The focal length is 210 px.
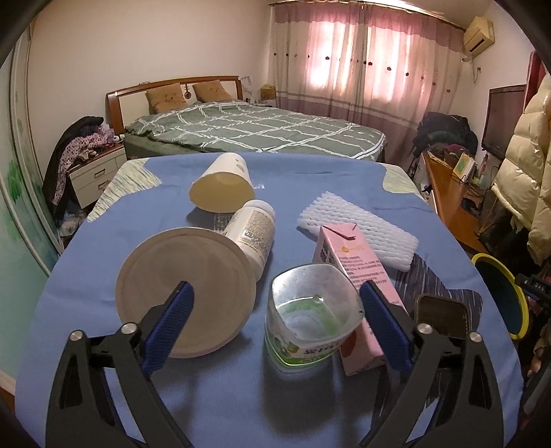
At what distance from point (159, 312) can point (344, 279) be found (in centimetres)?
9.8

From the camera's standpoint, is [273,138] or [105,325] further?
[273,138]

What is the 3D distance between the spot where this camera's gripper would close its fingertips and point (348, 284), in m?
0.047

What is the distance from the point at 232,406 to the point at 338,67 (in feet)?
11.306

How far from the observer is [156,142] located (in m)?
1.319

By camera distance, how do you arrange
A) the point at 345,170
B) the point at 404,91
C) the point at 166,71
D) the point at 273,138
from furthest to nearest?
the point at 404,91, the point at 166,71, the point at 273,138, the point at 345,170

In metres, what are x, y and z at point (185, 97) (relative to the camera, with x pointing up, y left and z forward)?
(1.555, 1.053, 2.034)

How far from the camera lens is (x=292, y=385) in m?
0.122

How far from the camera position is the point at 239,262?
0.137 metres

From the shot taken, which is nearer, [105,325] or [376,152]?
[105,325]

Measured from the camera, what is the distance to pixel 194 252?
11.9cm

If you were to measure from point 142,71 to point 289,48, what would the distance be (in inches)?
90.23

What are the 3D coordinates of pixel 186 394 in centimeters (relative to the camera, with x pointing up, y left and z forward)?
(-12.0, 6.2, 10.7)

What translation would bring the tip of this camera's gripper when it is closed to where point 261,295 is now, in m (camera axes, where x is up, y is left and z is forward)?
(-0.027, 0.011, 0.053)

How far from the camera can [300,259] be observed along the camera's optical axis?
22.2 cm

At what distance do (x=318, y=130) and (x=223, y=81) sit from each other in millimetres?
1862

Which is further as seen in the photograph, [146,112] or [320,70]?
[320,70]

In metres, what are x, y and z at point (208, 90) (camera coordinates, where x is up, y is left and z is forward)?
(1.724, 0.822, 2.180)

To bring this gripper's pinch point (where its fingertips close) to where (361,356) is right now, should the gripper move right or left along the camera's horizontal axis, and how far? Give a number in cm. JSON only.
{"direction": "right", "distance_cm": 5.7}

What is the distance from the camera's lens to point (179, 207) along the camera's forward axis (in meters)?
0.281

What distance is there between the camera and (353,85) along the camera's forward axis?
2.351 meters

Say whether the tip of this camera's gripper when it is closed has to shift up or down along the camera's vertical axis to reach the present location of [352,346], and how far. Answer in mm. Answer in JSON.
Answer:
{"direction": "down", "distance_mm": 46}

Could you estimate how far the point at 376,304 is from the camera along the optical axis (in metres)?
0.087

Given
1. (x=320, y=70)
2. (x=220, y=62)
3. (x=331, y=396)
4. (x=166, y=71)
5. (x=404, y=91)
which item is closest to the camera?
(x=331, y=396)

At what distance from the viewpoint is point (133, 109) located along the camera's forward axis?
160.7cm

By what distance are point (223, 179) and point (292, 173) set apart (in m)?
0.157

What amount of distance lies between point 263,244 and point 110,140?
2.091 meters
